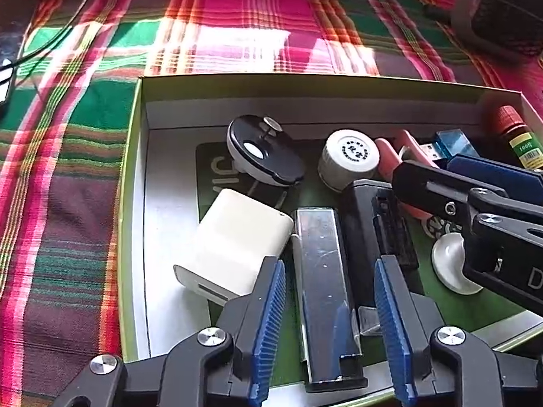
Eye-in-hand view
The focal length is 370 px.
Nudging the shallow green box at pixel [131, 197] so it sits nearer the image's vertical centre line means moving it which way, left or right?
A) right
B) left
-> A
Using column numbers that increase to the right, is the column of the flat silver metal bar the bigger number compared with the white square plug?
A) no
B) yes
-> B
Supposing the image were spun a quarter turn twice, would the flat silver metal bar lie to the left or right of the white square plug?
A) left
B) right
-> A
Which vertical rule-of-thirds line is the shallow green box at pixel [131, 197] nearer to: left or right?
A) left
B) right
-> A
